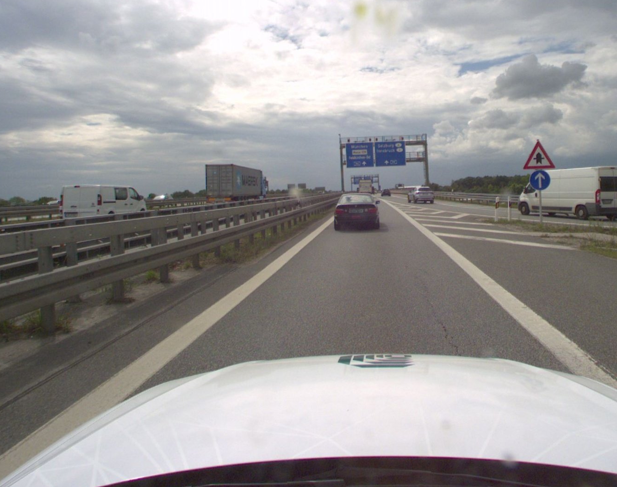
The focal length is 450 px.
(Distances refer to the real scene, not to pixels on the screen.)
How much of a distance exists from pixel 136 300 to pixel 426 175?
7328 cm

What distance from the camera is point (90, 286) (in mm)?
5491

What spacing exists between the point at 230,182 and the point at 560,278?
35530 mm

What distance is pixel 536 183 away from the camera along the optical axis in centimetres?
1521

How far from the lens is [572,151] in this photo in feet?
47.7

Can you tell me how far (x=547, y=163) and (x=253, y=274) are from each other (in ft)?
39.3

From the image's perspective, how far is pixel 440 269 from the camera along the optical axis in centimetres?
827

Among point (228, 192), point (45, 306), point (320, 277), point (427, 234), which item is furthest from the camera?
point (228, 192)

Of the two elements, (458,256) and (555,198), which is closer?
(458,256)

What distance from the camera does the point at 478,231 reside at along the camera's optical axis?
568 inches

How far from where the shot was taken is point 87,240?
5.76m

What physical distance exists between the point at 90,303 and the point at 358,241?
304 inches

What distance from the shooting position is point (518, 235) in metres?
12.8

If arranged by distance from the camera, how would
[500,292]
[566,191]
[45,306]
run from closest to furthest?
1. [45,306]
2. [500,292]
3. [566,191]

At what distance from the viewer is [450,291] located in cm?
662

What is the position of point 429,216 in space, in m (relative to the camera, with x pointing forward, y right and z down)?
(22.62, 6.30, -1.36)

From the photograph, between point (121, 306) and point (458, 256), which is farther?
point (458, 256)

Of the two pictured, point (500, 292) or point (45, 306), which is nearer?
point (45, 306)

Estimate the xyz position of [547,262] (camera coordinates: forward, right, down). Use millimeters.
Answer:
(8251, 4630, 384)

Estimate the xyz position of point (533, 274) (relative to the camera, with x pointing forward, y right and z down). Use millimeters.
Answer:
(7209, 3774, 534)

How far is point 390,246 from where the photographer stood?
11.7 meters

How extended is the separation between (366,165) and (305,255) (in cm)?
6610

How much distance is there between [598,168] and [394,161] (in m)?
57.2
